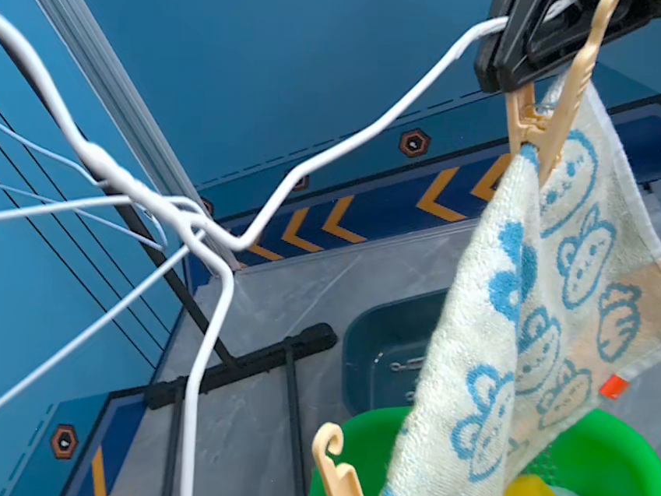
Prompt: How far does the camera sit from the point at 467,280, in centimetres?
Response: The camera is 22.8 cm from the point at 467,280.

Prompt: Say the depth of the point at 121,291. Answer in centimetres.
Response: It's roughly 79.2 cm from the lens.

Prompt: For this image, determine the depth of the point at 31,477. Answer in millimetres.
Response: The point at 31,477 sits about 576 mm away.

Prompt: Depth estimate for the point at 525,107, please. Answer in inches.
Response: I'd estimate 10.1 in.

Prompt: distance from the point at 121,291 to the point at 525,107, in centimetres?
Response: ~69.2 cm

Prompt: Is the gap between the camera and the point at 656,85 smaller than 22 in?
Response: no

